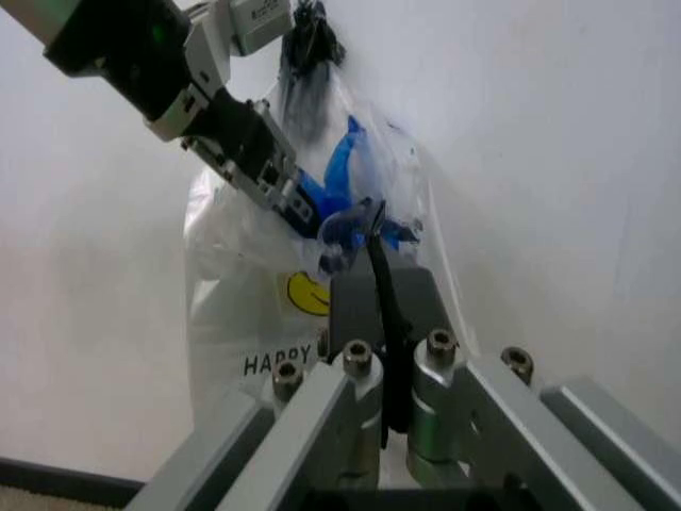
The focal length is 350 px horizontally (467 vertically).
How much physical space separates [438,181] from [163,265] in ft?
1.43

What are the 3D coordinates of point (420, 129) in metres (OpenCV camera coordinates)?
(0.109, -0.125, 0.444)

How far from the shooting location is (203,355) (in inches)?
18.15

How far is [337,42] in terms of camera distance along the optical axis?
1.436 feet

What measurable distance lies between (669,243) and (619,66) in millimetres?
172

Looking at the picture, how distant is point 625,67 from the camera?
0.39 m

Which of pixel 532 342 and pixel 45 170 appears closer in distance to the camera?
pixel 532 342

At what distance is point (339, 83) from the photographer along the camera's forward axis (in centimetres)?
42.7

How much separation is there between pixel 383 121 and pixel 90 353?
1.952ft

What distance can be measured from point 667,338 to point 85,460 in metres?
0.97

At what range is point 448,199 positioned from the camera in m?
0.45

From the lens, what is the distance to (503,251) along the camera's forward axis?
45.1 cm

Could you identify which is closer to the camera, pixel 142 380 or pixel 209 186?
pixel 209 186

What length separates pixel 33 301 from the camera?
2.050 feet

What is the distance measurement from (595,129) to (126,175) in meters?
0.66

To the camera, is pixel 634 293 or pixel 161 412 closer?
pixel 634 293

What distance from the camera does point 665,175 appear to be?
1.322ft

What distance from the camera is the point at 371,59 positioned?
44.1 cm

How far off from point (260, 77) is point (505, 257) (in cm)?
37.7

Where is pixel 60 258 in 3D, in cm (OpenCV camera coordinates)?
(-48.1, -0.1, 59.5)

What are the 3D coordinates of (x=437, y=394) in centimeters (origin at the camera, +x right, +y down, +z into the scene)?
(2.6, 2.6, 8.9)
